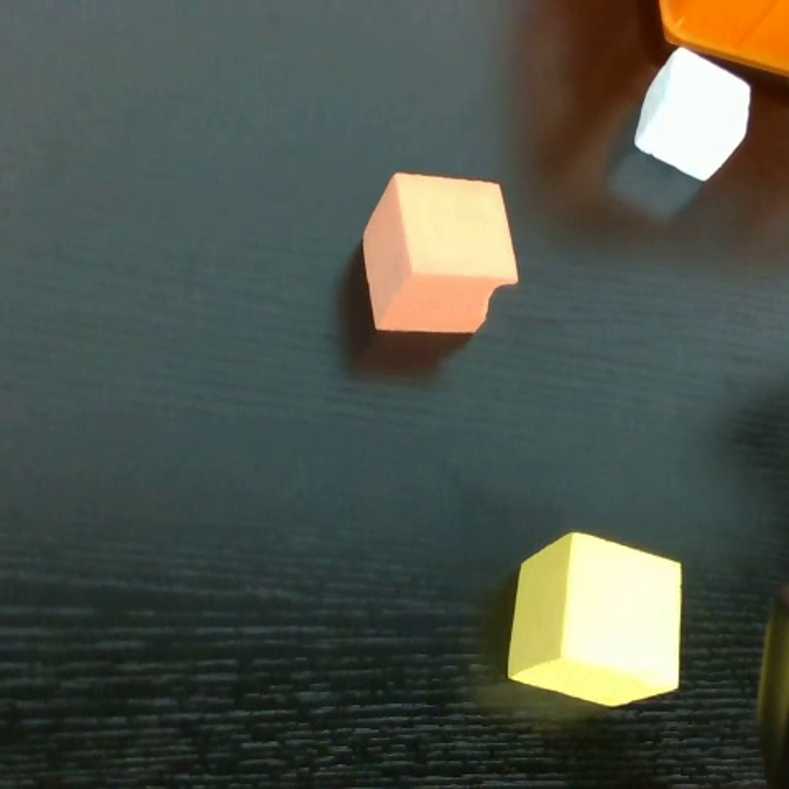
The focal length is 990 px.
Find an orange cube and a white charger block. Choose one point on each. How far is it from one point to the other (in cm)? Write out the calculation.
Orange cube: pixel (438, 242), depth ≈ 30.5 cm
White charger block: pixel (697, 102), depth ≈ 39.6 cm
Gap in the image plane ≈ 12.3 cm
Depth gap = 39.6 - 30.5 = 9.1 cm
Straight-line distance = sqrt(gap in the image plane^2 + depth gap^2) = sqrt(12.3^2 + 9.1^2) = 15.3 cm
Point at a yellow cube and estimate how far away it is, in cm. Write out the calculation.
Position in the image: (599, 600)
Edge pixels: (514, 609), (679, 630)
Span in the image = sqrt((679 - 514)^2 + (630 - 609)^2) = 166 px
Real span ≈ 4.9 cm
Distance = focal length * real span / span in the image = 990 * 4.9 / 166 = 29.2 cm
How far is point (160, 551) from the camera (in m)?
0.27
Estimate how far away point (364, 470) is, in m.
0.30
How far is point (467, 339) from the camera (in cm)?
33.9
